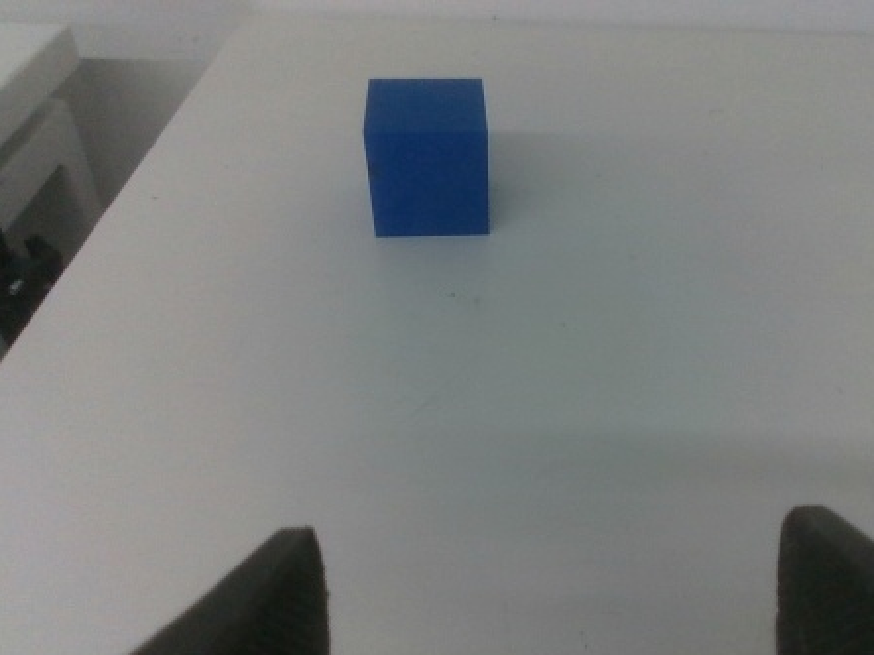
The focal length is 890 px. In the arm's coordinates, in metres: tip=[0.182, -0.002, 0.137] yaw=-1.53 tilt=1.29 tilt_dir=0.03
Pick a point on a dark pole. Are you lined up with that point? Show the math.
Dark pole: pixel (12, 278)
Going straight down, the gripper lands: below the picture
Offset right in the picture ≈ -0.261 m
Offset up in the picture ≈ 0.314 m
Picture right, in the arm's axes = (cos(yaw), sin(yaw)) = (cos(-1.53), sin(-1.53)) = (0.041, -0.999)
Picture up, in the arm's axes = (-sin(yaw), cos(yaw)) = (0.999, 0.041)
Move = offset right × picture right + offset up × picture up = -0.261 × (0.041, -0.999) + 0.314 × (0.999, 0.041) = (0.303, 0.274) m
Target = tip + move = (0.182, -0.002) + (0.303, 0.274) = (0.485, 0.272) m
Distance to move = √(0.303² + 0.274²) = 0.409 m
Lined up (within 0.02 m)? 0.409 ≥ 0.02, so no
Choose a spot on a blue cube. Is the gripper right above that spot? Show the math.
Blue cube: pixel (424, 111)
Going straight down, the gripper lands: below the picture
Offset right in the picture ≈ -0.045 m
Offset up in the picture ≈ 0.283 m
Picture right, in the arm's axes = (cos(yaw), sin(yaw)) = (cos(-1.53), sin(-1.53)) = (0.041, -0.999)
Picture up, in the arm's axes = (-sin(yaw), cos(yaw)) = (0.999, 0.041)
Move = offset right × picture right + offset up × picture up = -0.045 × (0.041, -0.999) + 0.283 × (0.999, 0.041) = (0.281, 0.057) m
Target = tip + move = (0.182, -0.002) + (0.281, 0.057) = (0.463, 0.055) m
Distance to move = √(0.281² + 0.057²) = 0.287 m
Lined up (within 0.02 m)? 0.287 ≥ 0.02, so no
